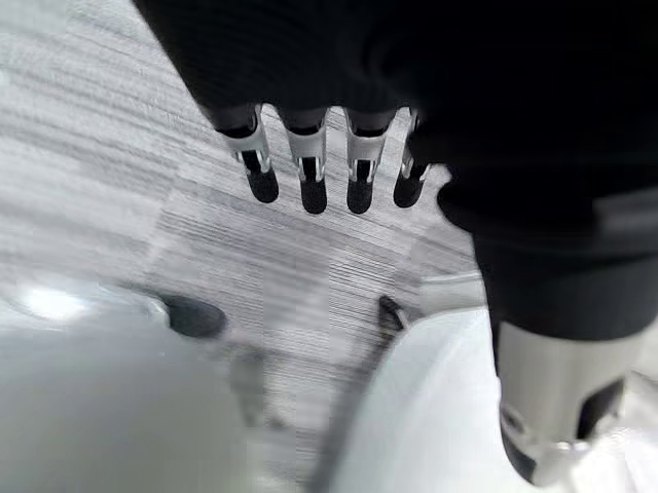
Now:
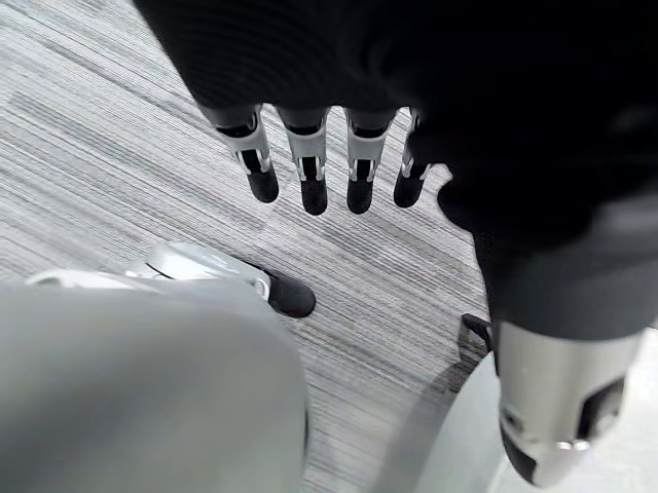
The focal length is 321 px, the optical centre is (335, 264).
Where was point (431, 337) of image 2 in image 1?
[350, 325]
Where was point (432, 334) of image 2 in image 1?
[351, 322]
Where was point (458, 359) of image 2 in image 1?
[378, 341]
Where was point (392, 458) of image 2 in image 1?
[328, 444]
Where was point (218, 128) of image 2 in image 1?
on the gripper
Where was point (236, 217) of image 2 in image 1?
[114, 243]
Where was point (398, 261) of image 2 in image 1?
[309, 256]
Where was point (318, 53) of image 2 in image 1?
on the gripper
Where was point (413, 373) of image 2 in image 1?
[338, 363]
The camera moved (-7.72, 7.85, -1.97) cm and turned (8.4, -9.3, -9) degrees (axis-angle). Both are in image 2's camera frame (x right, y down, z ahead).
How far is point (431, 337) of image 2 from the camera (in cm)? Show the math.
In image 1: (350, 325)
Lens distortion: small
With the camera's turn undone = (350, 325) rotated by (-8.4, 9.3, 9) degrees = (390, 383)
Shift in y = 383 − 337 = 46 px
Pixels from centre = 383 − 264 = 119 px
Depth = (focal length × move down − pixels from centre × move ahead) / shift = (321 × 7.85 − 119 × (-1.97)) / 46 = (2519.85 − (-234.43)) / 46 = 2754.28 / 46 = 59.9 cm
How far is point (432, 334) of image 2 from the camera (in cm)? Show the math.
In image 1: (351, 322)
Lens distortion: small
With the camera's turn undone = (351, 322) rotated by (-8.4, 9.3, 9) degrees = (392, 380)
Shift in y = 380 − 334 = 46 px
Pixels from centre = 380 − 264 = 116 px
Depth = (focal length × move down − pixels from centre × move ahead) / shift = (321 × 7.85 − 116 × (-1.97)) / 46 = (2519.85 − (-228.52)) / 46 = 2748.37 / 46 = 59.7 cm
